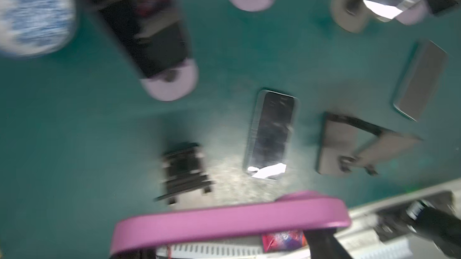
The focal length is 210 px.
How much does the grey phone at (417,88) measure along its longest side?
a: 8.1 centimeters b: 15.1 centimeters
b
